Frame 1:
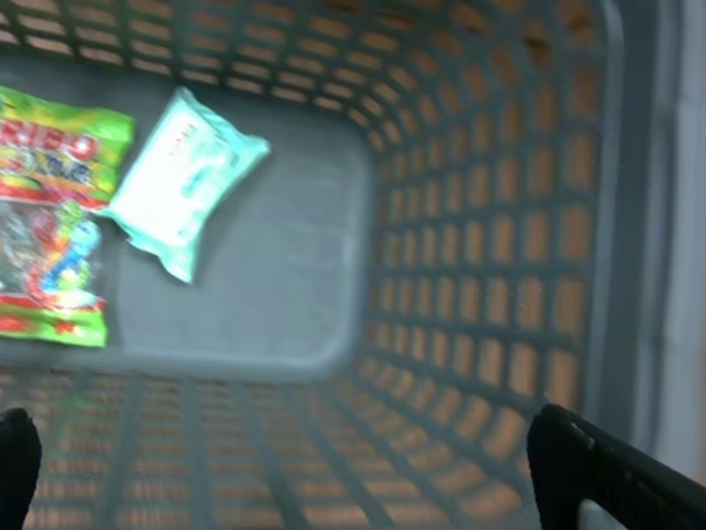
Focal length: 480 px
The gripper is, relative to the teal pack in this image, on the right.
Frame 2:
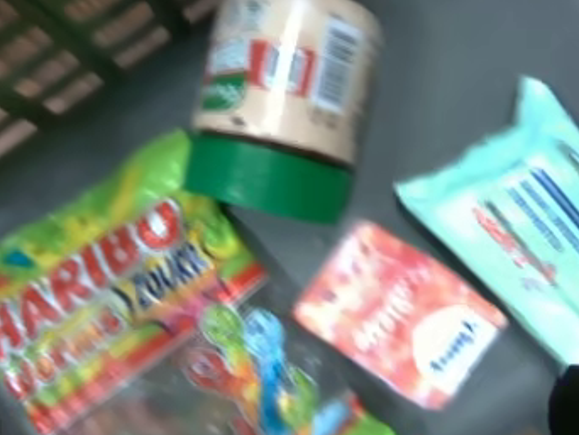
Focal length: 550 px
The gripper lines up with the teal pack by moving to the right.
